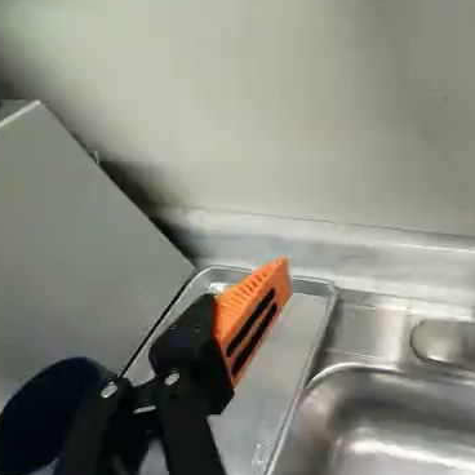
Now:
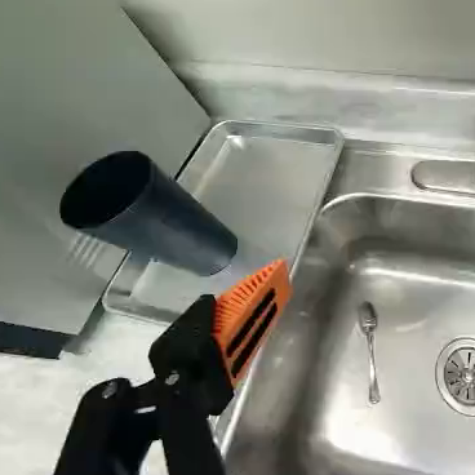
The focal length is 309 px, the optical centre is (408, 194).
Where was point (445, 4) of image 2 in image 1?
[445, 177]
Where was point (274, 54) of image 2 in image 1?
[268, 206]
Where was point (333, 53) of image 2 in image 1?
[329, 208]
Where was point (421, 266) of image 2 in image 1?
[422, 437]
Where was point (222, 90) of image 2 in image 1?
[211, 237]
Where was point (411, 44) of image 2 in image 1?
[410, 206]
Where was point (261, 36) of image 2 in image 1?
[256, 191]
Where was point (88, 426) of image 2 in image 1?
on the gripper
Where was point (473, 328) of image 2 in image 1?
out of view
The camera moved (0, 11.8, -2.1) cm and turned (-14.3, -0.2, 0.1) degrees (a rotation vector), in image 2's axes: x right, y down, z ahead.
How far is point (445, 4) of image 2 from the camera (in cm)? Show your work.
Same point in image 1: (445, 177)
Lens distortion: small
Without the rotation = (445, 177) rotated by (14.3, 0.2, -0.1) degrees = (448, 97)
Shift in y = 97 - 4 = 93 px
Pixels from centre = 97 - 194 = -97 px
Depth = (focal length · move down - pixels from centre · move ahead) / shift = (309 · 11.8 - (-97) · (-2.1)) / 93 = (3646.2 - 203.7) / 93 = 3442.5 / 93 = 37.0 cm
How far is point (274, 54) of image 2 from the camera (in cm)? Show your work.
Same point in image 1: (268, 206)
Lens distortion: small
Without the rotation = (268, 206) rotated by (14.3, 0.2, -0.1) degrees = (266, 128)
Shift in y = 128 - 54 = 74 px
Pixels from centre = 128 - 194 = -66 px
Depth = (focal length · move down - pixels from centre · move ahead) / shift = (309 · 11.8 - (-66) · (-2.1)) / 74 = (3646.2 - 138.6) / 74 = 3507.6 / 74 = 47.4 cm
